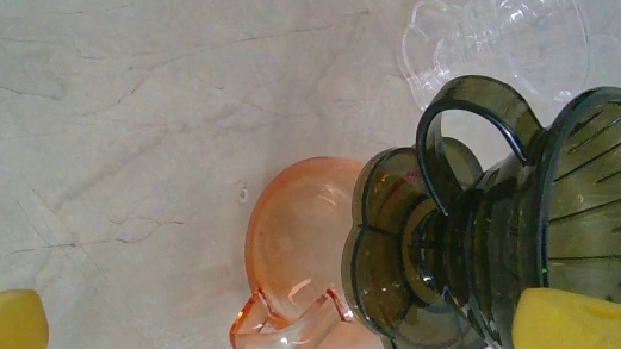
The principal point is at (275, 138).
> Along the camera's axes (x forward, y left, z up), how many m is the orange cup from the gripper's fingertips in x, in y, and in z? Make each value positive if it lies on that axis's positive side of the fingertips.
[0.171, -0.013, -0.032]
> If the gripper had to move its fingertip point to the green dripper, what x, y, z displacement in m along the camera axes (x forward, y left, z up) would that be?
[0.022, -0.060, 0.012]
